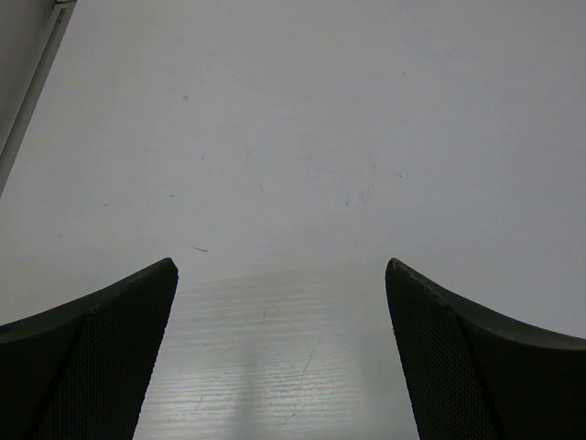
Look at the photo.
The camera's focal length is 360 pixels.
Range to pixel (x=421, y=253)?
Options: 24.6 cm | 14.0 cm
24.6 cm
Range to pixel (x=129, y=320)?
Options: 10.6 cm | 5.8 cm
10.6 cm
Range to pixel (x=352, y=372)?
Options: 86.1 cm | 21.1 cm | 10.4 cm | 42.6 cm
21.1 cm
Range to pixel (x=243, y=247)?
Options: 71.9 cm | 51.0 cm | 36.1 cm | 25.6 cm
25.6 cm
